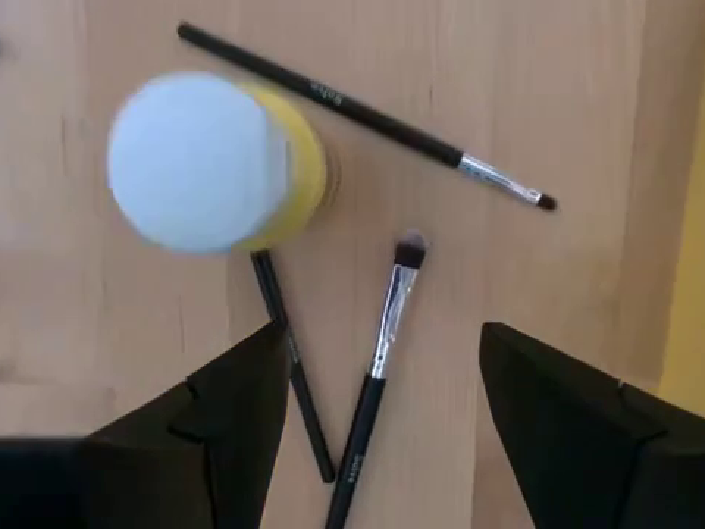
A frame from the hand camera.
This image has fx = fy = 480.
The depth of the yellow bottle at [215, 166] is 70 mm.
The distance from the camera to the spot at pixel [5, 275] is 177 mm.
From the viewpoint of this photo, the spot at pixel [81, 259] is 175 mm away.
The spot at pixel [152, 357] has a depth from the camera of 180 mm.
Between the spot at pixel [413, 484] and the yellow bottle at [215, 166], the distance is 158 mm.
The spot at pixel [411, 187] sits 166 mm from the camera.
